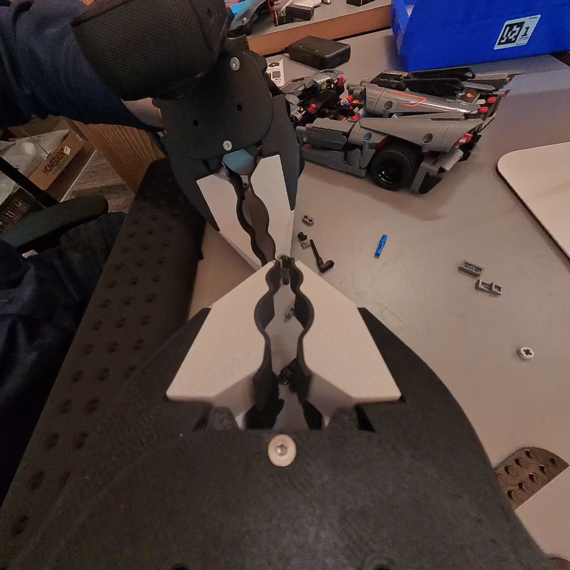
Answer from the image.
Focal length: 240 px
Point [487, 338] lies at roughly seventeen centimetres from the camera.
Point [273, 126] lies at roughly sixteen centimetres from the camera.
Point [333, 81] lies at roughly thirty-one centimetres from the camera.
